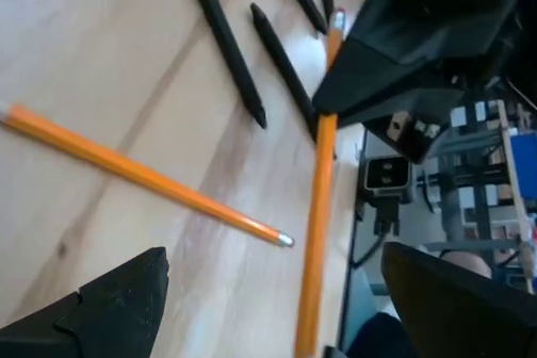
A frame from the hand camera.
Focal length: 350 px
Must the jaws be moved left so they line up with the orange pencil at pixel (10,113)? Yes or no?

yes

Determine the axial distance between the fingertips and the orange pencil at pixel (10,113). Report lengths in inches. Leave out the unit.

0.7

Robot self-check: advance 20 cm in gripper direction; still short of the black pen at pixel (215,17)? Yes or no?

no

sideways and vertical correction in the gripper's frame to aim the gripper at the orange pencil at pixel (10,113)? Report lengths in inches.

left 3.4 and up 1.7

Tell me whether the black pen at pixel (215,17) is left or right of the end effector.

left

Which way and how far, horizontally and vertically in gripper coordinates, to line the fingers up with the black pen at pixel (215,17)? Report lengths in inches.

left 1.0 and up 3.3

